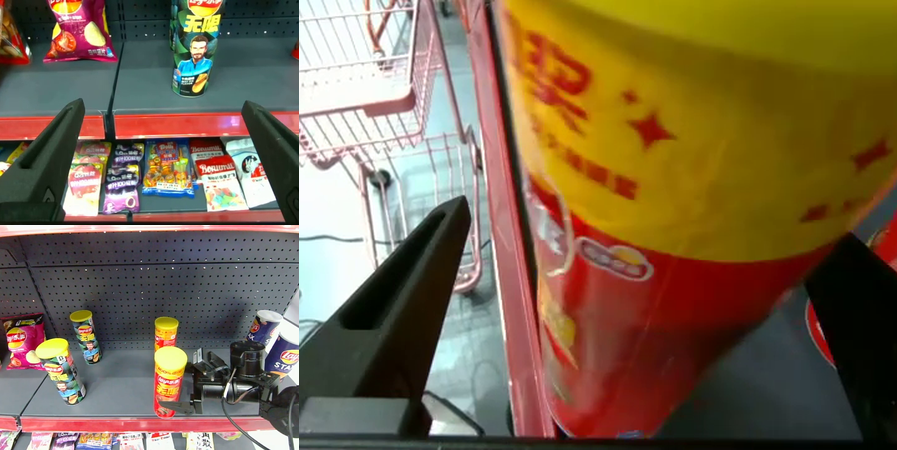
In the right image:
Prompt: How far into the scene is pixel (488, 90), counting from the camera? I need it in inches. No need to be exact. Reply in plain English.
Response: Estimated at 15 in.

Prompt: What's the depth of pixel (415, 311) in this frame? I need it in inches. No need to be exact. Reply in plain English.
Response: About 3 in from the camera.

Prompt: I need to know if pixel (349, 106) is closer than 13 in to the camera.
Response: nope

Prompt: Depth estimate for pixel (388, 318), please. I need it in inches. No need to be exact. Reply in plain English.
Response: That's 3 in.

